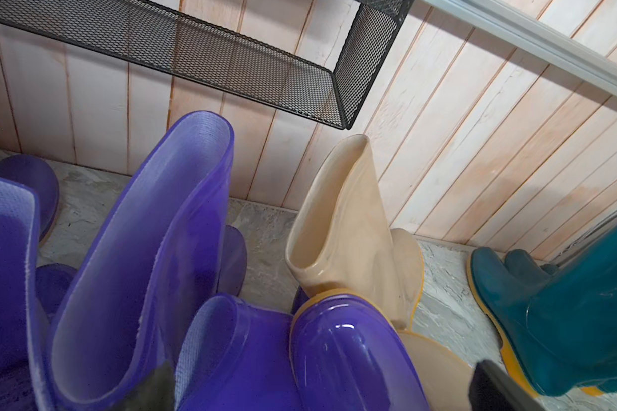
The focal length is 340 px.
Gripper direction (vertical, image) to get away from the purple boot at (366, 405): up.
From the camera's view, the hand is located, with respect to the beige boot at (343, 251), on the left.
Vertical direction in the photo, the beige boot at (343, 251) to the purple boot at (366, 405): down.
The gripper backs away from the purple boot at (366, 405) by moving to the left.
